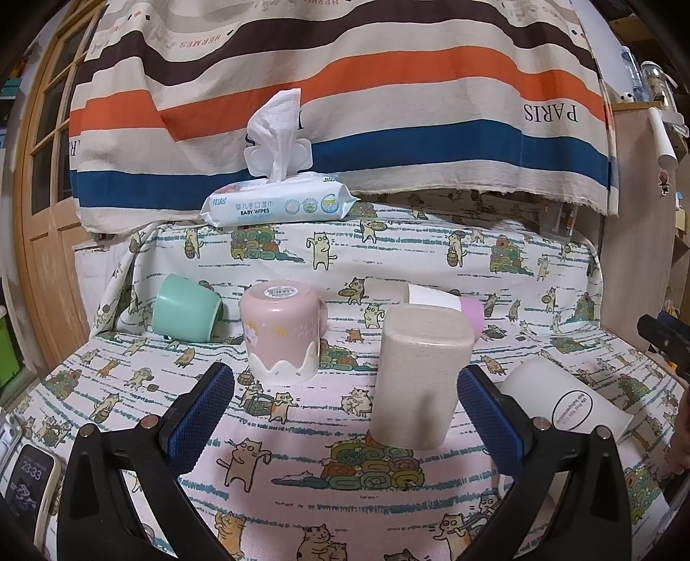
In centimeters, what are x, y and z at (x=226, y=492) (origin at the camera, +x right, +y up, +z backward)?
(-8.4, -14.7, -13.5)

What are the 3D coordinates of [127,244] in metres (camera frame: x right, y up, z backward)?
(-0.350, 0.071, -0.319)

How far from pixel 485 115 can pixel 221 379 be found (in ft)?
1.429

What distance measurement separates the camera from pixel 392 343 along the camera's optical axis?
165mm

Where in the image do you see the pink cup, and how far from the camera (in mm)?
[280, 332], 242 mm

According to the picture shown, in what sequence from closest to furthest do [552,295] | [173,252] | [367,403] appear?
[367,403] → [173,252] → [552,295]

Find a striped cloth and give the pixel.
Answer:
(388,86)

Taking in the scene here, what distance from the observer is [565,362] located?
276 millimetres

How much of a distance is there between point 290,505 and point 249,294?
0.194 m

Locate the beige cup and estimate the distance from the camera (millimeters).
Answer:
(420, 375), 163 millimeters

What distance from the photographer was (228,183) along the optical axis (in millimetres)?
398

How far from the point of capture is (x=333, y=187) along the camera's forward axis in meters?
0.341

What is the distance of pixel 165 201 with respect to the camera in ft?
1.150

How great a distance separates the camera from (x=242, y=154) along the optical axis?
1.251 feet

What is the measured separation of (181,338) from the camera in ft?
1.060

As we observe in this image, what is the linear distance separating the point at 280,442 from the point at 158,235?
0.361 m

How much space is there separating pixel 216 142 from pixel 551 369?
521mm

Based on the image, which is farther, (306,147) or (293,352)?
(306,147)

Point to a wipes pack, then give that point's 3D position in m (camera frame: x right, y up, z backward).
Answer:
(280, 207), at (-0.084, 0.108, -0.337)

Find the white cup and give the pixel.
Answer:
(560,397)

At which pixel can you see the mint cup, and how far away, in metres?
(185,308), 0.319 metres

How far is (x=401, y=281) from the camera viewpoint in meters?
0.376

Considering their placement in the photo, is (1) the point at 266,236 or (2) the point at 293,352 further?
(1) the point at 266,236
